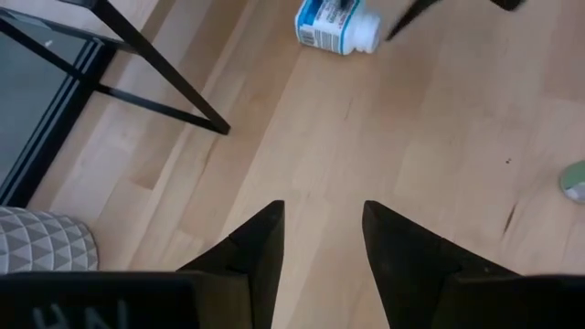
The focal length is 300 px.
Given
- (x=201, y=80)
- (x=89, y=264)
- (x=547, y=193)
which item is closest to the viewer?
(x=547, y=193)

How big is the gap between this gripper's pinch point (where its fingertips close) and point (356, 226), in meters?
0.176

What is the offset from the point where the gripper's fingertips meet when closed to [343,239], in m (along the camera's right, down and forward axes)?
(0.034, 0.048, 0.164)

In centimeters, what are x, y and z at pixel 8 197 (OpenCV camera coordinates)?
(-33.5, 3.6, 34.3)

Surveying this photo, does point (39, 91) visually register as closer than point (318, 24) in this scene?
No

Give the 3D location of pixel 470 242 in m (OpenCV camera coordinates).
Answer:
(0.151, 0.065, 0.254)

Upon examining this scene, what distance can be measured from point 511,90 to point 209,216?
0.325 meters

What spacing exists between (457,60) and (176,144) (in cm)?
31.8

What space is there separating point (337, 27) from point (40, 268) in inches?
13.84

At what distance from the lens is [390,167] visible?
0.936 ft

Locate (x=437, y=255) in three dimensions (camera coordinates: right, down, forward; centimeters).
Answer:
(3.2, 2.0, 6.5)

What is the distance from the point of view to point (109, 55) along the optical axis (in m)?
0.399

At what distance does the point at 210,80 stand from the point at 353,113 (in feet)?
0.577

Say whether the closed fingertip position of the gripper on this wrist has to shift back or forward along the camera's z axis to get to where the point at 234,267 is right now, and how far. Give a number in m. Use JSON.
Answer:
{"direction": "back", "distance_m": 0.048}

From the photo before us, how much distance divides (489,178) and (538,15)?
187mm

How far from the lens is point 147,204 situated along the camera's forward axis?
0.323 metres

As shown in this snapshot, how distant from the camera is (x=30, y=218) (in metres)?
0.276

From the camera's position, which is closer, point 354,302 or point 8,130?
point 354,302

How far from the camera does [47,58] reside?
327 millimetres

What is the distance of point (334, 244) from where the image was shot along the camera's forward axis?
274mm

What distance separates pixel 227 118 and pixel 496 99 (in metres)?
0.279

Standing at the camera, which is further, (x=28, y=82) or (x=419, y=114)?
(x=28, y=82)

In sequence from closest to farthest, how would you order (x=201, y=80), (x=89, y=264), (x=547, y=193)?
(x=547, y=193), (x=89, y=264), (x=201, y=80)

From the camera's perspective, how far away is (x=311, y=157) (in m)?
0.303

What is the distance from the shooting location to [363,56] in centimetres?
32.7

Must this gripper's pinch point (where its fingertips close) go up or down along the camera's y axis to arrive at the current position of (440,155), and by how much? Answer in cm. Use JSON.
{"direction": "up", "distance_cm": 3.0}

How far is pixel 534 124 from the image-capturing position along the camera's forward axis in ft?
0.893
